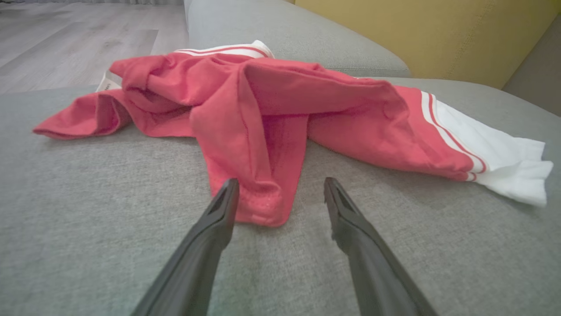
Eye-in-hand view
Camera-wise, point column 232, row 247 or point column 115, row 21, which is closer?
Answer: point column 232, row 247
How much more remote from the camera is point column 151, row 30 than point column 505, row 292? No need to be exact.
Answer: 63 inches
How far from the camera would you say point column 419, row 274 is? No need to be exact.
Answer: 4 inches
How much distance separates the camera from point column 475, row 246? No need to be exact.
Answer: 5 inches
